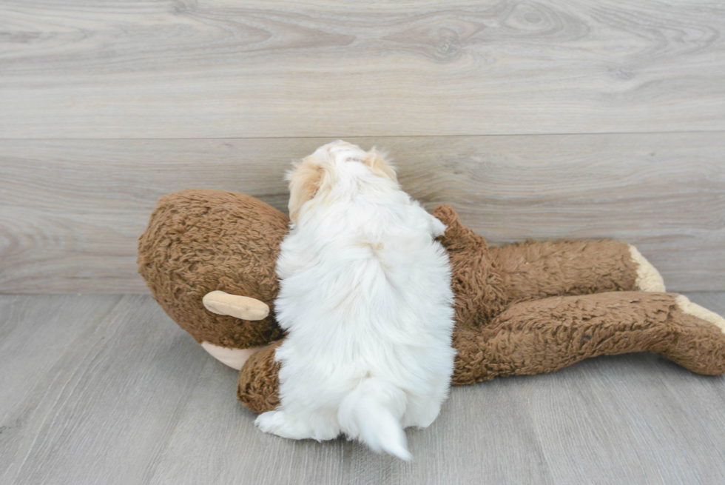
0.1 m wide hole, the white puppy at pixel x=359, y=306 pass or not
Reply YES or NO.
NO.
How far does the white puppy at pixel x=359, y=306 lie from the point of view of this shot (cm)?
52.7 cm.
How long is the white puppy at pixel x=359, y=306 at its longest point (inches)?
10.2 in.
